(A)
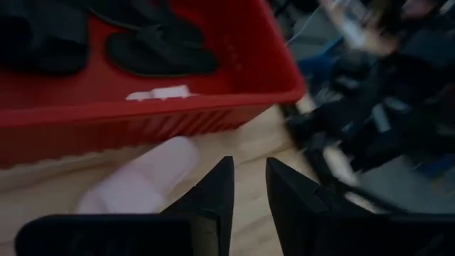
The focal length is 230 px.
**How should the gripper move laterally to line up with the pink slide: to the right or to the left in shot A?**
left

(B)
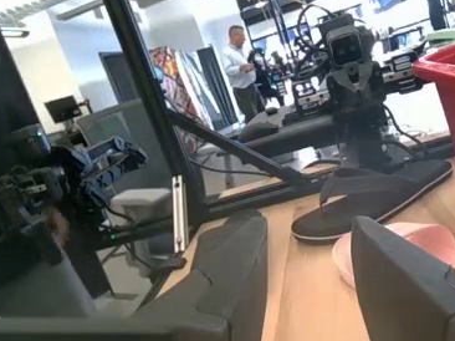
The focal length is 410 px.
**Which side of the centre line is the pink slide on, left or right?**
right

